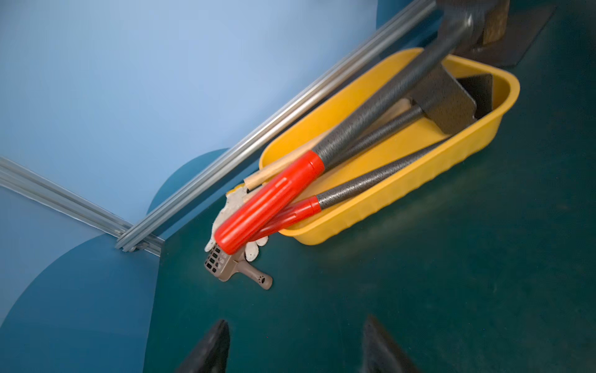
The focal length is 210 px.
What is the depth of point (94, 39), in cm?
34.4
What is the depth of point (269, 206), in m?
0.18
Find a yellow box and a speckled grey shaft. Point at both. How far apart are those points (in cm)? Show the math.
Yellow box: at (340, 216), depth ≈ 28.5 cm
Speckled grey shaft: at (336, 141), depth ≈ 18.8 cm
Gap across the image ≈ 7.4 cm
Depth gap = 28.5 - 18.8 = 9.7 cm
Total distance = √(gap across the image² + depth gap²) = √(7.4² + 9.7²) = 12.2 cm
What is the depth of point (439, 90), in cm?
29.3
